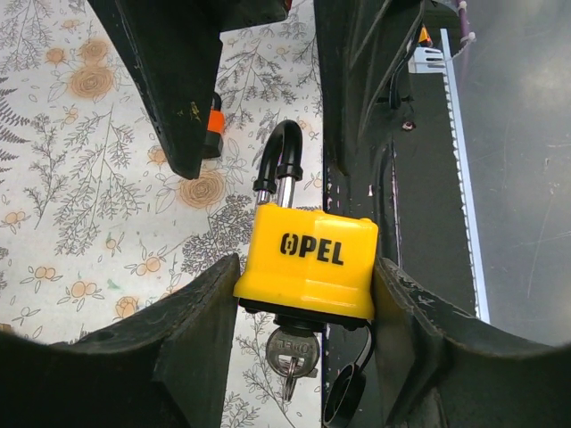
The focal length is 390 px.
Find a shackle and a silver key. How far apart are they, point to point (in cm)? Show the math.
Shackle: at (280, 168), depth ≈ 15.1 cm
Silver key: at (288, 345), depth ≈ 13.3 cm
Gap in the image plane ≈ 6.4 cm
Depth gap = 15.1 − 13.3 = 1.8 cm
Straight-line distance = √(gap in the image plane² + depth gap²) = √(6.4² + 1.8²) = 6.6 cm
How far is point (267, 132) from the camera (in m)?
0.365
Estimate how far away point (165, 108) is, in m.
0.153
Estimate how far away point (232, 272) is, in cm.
12.6
